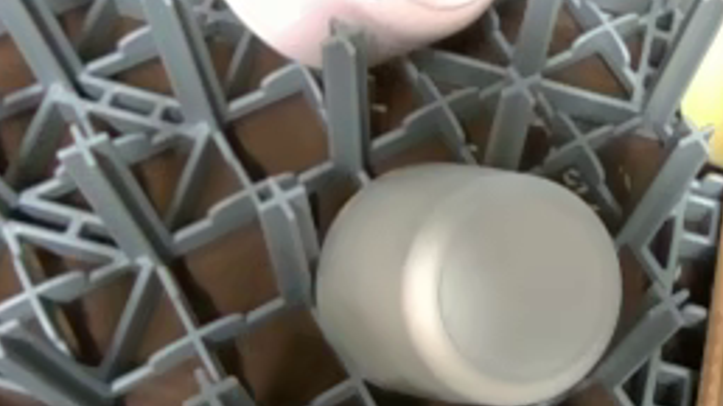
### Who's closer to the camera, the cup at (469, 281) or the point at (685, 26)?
The cup at (469, 281)

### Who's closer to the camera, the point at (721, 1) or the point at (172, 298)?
The point at (721, 1)

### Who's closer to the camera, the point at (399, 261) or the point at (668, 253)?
The point at (399, 261)

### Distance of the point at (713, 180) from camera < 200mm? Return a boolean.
False

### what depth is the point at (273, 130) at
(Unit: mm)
354mm

